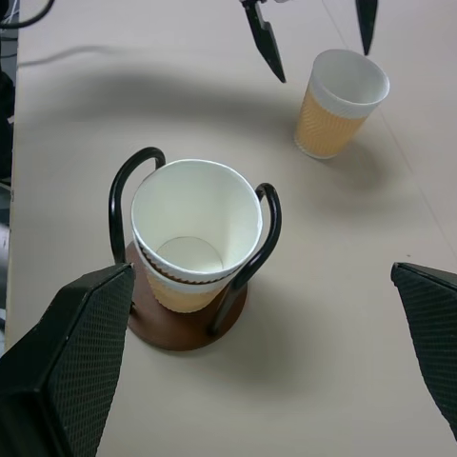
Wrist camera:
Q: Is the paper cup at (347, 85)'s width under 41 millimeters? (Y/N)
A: N
